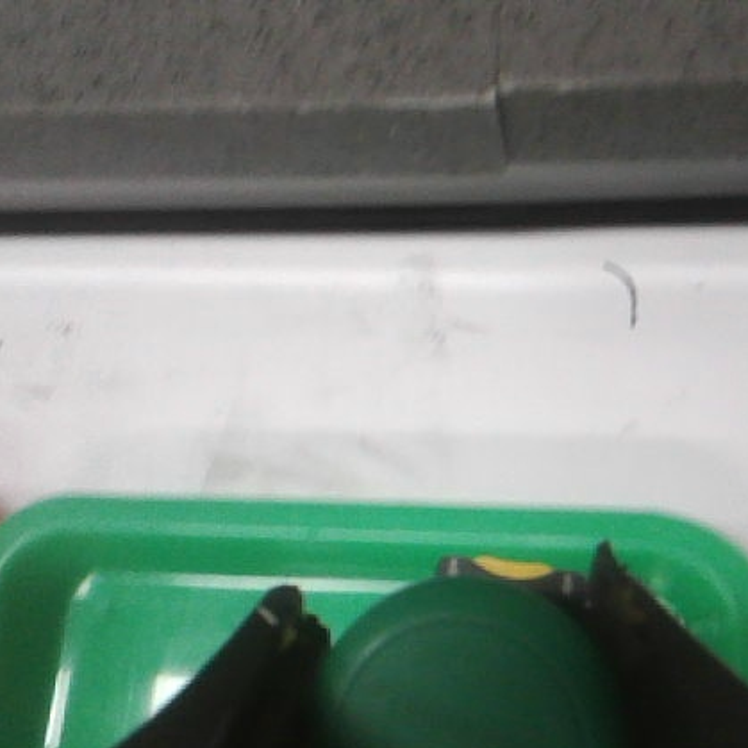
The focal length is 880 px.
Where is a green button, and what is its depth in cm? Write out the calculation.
Pixel: (468, 718)
Opposite edges: (315, 717), (618, 717)
Size in the image = 618 − 315 = 303 px
True size ≈ 3.1 cm
Depth = focal length × true size / size in the image = 880 × 3.1 / 303 = 9.0 cm
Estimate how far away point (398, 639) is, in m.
0.092
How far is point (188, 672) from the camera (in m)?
0.300
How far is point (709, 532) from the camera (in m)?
0.261
